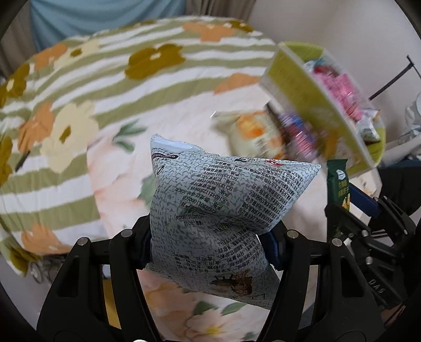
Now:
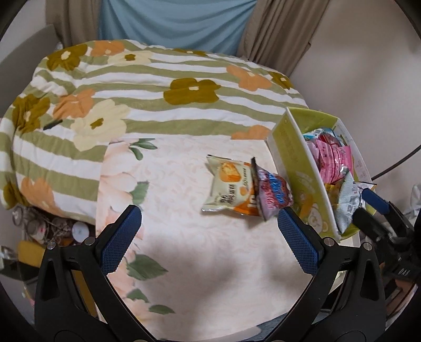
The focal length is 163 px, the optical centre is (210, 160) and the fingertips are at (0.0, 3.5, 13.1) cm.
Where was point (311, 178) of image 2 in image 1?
[332, 112]
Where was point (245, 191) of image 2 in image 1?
[276, 142]
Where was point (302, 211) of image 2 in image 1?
[327, 148]
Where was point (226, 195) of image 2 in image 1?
[259, 154]
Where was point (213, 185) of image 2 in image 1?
[233, 149]
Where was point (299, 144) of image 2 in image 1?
[307, 79]
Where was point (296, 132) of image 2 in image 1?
[300, 67]
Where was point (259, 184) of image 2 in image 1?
[285, 130]
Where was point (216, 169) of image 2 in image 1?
[231, 128]
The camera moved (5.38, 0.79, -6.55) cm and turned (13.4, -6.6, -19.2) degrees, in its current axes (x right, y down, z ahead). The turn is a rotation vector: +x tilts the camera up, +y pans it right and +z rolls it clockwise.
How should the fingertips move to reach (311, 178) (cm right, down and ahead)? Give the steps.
In image 1: (332, 112)
Lens distortion: too large to triangulate
Depth: about 26.0 cm
Right of the camera: about 19.0 cm
Down from the camera: about 3.4 cm
From the fingertips = (right, down, depth) - fingertips = (19.0, 3.4, 26.0) - (0.0, 3.5, 13.1) = (19.0, -0.1, 12.9) cm
Would closing now pinch that exact spot? no
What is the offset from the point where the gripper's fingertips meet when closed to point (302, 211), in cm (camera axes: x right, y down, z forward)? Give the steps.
In image 1: (327, 148)
Lens distortion: too large to triangulate
Depth: about 28.5 cm
Right of the camera: about 19.0 cm
Down from the camera: about 10.4 cm
From the fingertips = (right, down, depth) - fingertips = (19.0, 10.4, 28.5) - (0.0, 3.5, 13.1) = (19.0, 6.9, 15.4) cm
Would closing now pinch that exact spot? no
